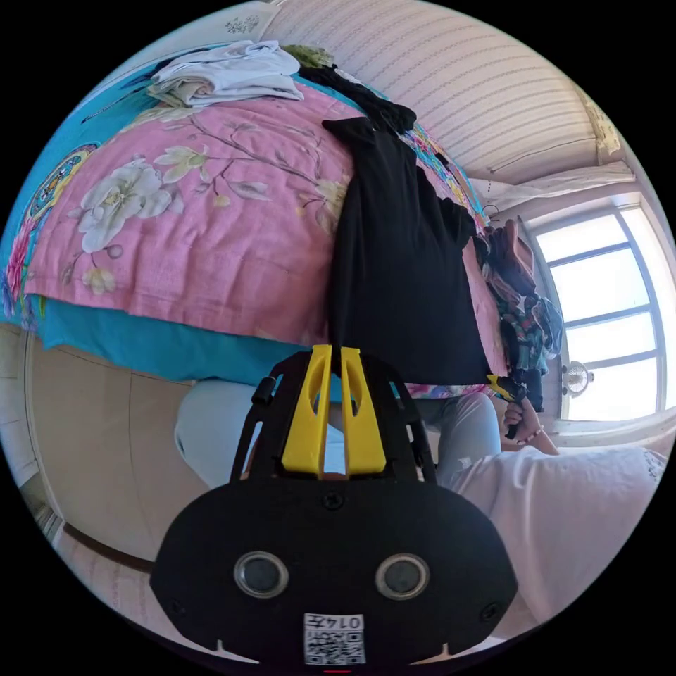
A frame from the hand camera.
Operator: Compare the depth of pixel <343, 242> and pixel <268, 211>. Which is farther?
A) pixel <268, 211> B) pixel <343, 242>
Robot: B
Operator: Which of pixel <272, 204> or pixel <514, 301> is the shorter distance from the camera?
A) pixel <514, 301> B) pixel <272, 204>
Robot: B
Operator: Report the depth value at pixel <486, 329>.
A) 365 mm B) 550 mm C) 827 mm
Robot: B
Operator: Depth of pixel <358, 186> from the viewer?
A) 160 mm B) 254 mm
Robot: B
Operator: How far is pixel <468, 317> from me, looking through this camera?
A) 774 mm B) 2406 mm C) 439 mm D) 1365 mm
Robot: C
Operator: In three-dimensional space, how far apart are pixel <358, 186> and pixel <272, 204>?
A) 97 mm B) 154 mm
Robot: B
